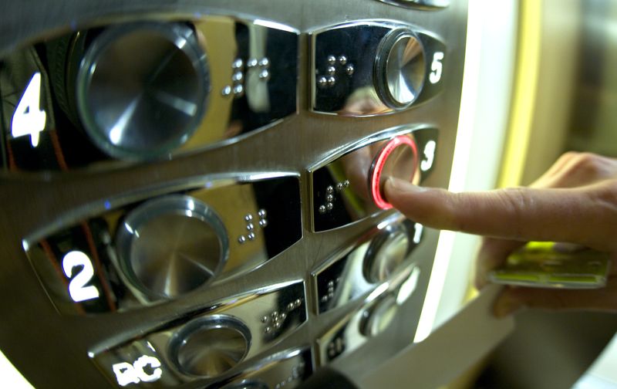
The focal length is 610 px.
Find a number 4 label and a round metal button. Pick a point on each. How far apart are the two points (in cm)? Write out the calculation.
Number 4 label: at (29, 113), depth ≈ 13.5 cm
Round metal button: at (143, 89), depth ≈ 13.8 cm
Gap across the image ≈ 2.5 cm
Depth gap = 13.8 - 13.5 = 0.3 cm
Total distance = √(gap across the image² + depth gap²) = √(2.5² + 0.3²) = 2.5 cm
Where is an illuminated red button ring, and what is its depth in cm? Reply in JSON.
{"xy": [392, 166], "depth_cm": 19.9}
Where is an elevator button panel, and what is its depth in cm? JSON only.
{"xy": [167, 242], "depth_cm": 15.3}
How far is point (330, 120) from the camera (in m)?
0.178
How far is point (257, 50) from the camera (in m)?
0.154
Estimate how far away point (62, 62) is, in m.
0.133
